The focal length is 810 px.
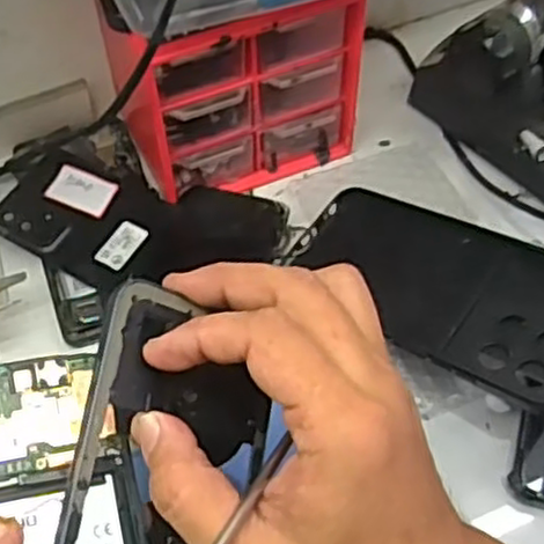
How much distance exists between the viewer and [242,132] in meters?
0.481

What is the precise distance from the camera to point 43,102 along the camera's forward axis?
19.85 inches

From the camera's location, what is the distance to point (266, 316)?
27.4 centimetres

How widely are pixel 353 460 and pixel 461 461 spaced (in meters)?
0.173

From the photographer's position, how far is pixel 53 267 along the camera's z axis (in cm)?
46.6

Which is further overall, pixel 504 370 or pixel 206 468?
pixel 504 370

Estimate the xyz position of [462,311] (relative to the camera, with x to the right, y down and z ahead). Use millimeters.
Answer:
(97, 20, 415)

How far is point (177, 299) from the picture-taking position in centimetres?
30.9

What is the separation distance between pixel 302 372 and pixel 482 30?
0.875ft

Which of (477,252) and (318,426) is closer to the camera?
(318,426)

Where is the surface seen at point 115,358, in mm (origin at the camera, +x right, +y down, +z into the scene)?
(-56, 31, 288)

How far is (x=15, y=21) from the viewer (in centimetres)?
46.7

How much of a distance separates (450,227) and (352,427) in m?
0.218

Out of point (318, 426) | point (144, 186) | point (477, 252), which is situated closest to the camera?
point (318, 426)

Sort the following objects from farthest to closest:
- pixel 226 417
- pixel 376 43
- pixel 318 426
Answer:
pixel 376 43
pixel 226 417
pixel 318 426

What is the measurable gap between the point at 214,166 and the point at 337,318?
0.240 meters

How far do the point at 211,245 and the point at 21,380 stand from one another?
6.90 inches

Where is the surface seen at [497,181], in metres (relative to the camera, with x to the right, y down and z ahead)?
(0.139, -0.056, 0.512)

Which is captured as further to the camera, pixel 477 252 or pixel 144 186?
pixel 144 186

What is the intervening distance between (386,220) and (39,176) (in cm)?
21.1

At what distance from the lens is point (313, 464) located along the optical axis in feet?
0.848

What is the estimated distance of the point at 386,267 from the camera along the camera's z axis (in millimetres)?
443

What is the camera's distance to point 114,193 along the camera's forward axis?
490mm
